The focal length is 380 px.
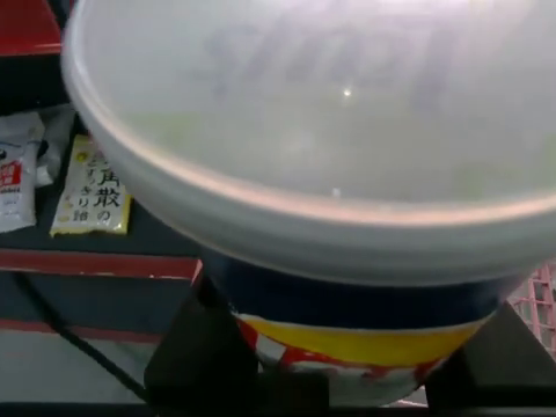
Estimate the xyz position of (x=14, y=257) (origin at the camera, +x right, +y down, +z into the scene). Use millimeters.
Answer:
(-428, 80, 641)

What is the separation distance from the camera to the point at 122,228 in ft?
1.96

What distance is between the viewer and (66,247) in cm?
61.2

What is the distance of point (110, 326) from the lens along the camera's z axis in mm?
953

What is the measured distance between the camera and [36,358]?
101.6cm

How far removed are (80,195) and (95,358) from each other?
1.816 feet

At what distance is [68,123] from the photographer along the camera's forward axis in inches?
28.57

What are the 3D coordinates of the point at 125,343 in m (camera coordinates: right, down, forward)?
(-0.391, 0.348, 0.999)

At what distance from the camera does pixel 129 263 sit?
23.50 inches

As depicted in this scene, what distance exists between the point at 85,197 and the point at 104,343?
0.55 m

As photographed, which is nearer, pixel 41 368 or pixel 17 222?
pixel 17 222

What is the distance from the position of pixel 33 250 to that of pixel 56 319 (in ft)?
1.50

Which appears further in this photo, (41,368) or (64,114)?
(41,368)

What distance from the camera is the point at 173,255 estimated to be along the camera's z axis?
1.879ft

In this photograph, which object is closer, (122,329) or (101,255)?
(101,255)

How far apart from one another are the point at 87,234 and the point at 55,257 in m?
0.07

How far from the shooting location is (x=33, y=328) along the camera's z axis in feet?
3.34

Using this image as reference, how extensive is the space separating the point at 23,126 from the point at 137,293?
1.532ft

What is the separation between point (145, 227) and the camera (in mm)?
602

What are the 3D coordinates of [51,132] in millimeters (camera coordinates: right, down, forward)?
(-403, -135, 698)

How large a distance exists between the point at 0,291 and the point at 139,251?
28.57 inches
